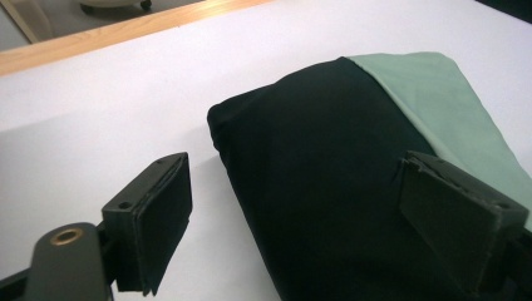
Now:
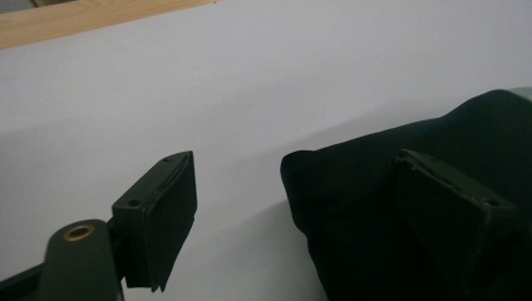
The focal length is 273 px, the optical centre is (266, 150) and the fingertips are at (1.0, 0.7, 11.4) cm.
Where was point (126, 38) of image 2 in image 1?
[111, 56]
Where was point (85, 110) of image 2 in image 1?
[82, 107]
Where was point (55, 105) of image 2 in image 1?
[60, 105]
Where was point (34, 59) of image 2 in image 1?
[42, 76]
